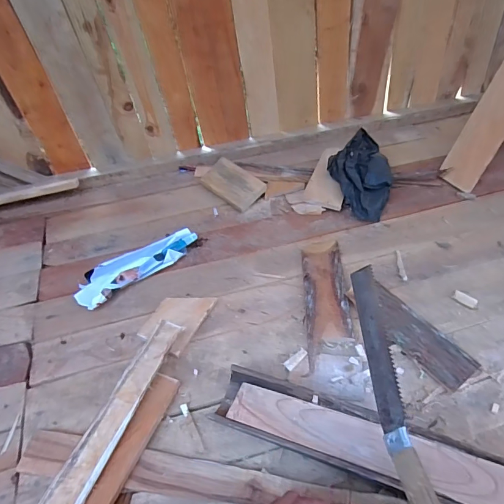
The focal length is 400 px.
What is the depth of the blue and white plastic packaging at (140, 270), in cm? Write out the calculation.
Endpoints: (74, 300), (192, 232)
Physical size: about 28.5 cm
Size in the image = sqrt((192 - 74)^2 + (300 - 232)^2) = 136 px
Depth = focal length * physical size / size in the image = 400 * 28.5 / 136 = 83.8 cm
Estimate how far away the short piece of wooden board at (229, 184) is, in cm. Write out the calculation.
Endpoints: (210, 166), (257, 200)
Physical size: about 14.3 cm
Size in the image = sqrt((257 - 210)^2 + (200 - 166)^2) = 58 px
Depth = focal length * physical size / size in the image = 400 * 14.3 / 58 = 98.6 cm
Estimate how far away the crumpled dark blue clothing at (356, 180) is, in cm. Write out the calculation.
Endpoints: (336, 153), (379, 221)
Physical size: about 19.7 cm
Size in the image = sqrt((379 - 336)^2 + (221 - 153)^2) = 80 px
Depth = focal length * physical size / size in the image = 400 * 19.7 / 80 = 98.5 cm
